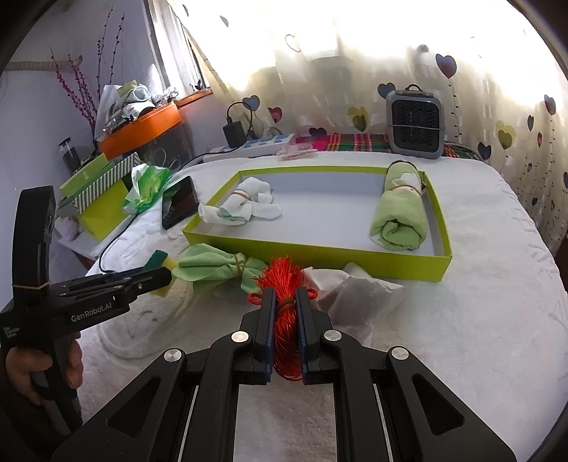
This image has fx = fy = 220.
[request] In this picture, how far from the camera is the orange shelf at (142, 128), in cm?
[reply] about 44.1 cm
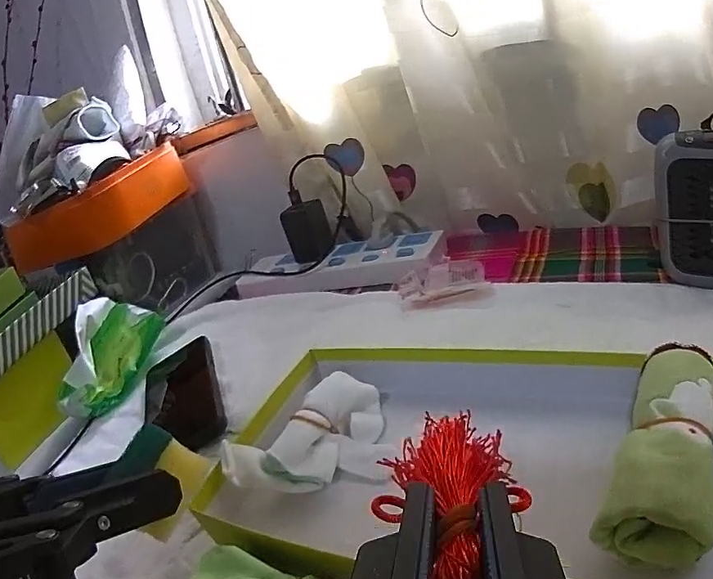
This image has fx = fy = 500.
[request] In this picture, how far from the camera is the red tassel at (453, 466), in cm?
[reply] about 12.4 cm
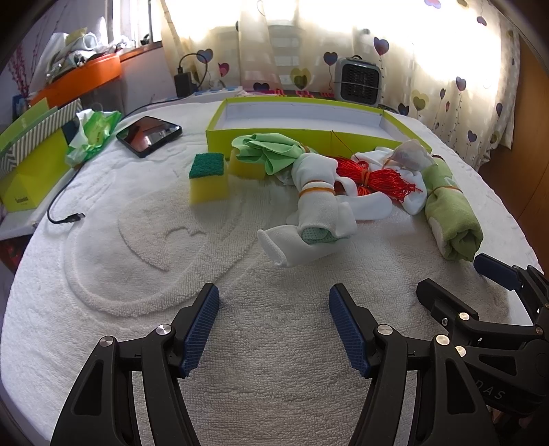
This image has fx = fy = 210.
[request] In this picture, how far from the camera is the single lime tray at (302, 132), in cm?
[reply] about 19.1 cm
